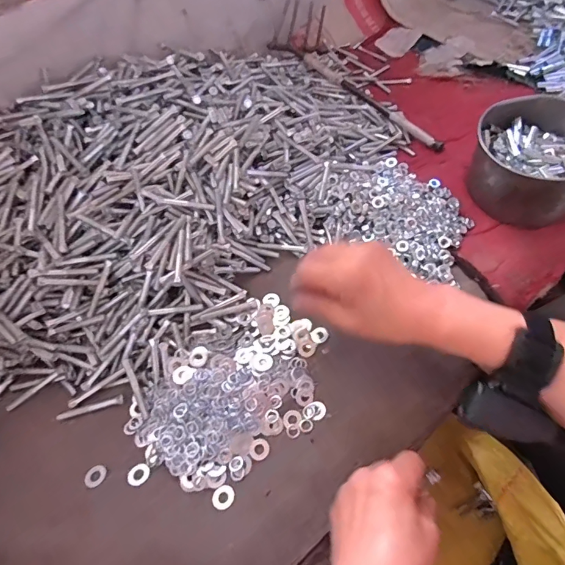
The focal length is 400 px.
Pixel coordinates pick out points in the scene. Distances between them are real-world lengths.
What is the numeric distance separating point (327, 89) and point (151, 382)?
1.538ft

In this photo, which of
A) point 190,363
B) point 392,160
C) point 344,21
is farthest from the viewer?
point 344,21

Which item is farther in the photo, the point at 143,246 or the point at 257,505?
the point at 143,246

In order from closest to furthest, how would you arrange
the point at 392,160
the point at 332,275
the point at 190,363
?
1. the point at 332,275
2. the point at 190,363
3. the point at 392,160

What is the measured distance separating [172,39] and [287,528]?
0.58 meters

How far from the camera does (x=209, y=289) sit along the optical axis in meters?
0.43

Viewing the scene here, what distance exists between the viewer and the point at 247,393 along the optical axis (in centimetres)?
37.5

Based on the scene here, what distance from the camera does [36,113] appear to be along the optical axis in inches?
18.72

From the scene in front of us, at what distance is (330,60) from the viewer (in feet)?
2.11

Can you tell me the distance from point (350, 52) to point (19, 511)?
0.74 m

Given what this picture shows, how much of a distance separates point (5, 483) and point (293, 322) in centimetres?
27.6

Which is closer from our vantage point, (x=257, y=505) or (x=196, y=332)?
(x=257, y=505)

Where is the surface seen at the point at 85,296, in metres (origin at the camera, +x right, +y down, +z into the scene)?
(-0.199, 0.014, 0.444)

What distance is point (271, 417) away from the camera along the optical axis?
14.51 inches

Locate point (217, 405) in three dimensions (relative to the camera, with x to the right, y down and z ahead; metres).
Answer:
(-0.054, 0.107, 0.367)

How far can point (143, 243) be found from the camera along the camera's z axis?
421 millimetres

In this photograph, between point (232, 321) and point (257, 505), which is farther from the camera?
point (232, 321)

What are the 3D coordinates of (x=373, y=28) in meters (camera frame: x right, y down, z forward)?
(0.174, -0.479, 0.728)

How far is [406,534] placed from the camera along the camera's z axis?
25.5 cm

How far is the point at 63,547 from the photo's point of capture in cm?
33.4

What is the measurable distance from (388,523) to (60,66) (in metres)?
0.56

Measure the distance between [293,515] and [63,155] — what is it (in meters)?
0.42

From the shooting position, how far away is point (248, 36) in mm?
614
